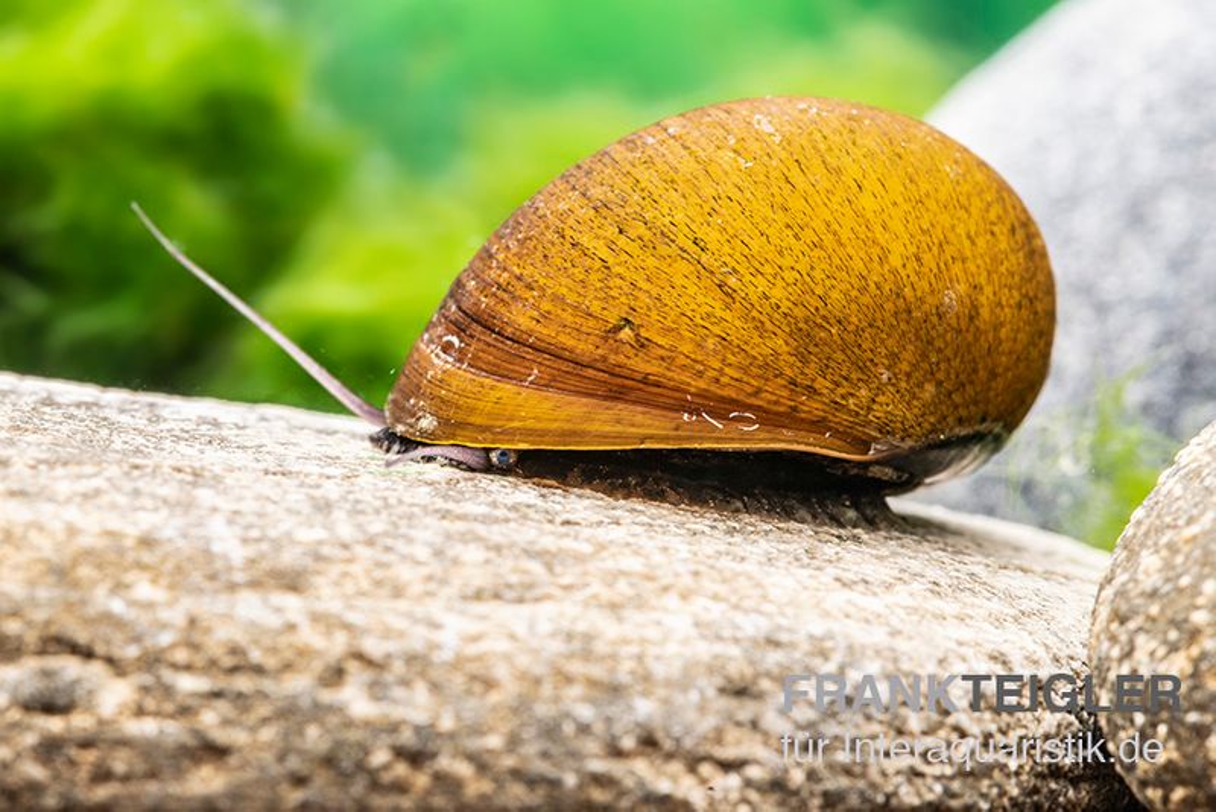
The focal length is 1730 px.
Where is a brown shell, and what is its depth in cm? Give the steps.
Location: (747, 298)
Endpoints: (423, 335), (1048, 266)
Size in the image = √((1048 - 423)² + (335 - 266)²) = 629 px
Physical size ≈ 2.3 cm
Depth = focal length · physical size / size in the image = 1730 · 2.3 / 629 = 6.3 cm
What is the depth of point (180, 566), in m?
0.049
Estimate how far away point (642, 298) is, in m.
0.062
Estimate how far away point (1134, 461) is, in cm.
9.1
